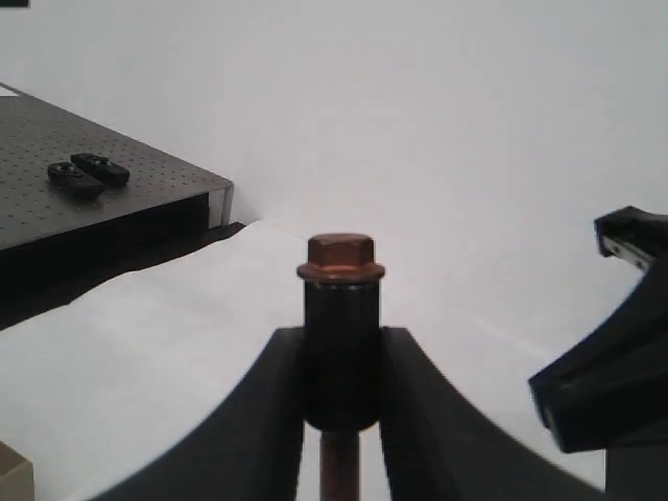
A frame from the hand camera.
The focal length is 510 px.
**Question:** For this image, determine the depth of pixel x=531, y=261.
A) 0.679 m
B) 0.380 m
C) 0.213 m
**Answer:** A

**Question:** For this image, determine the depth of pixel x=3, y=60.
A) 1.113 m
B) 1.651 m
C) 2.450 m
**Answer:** A

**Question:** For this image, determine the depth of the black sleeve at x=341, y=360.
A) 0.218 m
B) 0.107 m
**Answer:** B

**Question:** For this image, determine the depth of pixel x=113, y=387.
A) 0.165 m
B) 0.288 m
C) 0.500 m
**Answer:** C

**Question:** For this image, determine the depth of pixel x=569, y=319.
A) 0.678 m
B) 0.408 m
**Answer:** A

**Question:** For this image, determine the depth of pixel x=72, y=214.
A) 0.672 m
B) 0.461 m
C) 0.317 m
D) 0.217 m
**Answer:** A

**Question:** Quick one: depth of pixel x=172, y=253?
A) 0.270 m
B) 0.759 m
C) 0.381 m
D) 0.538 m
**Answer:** B

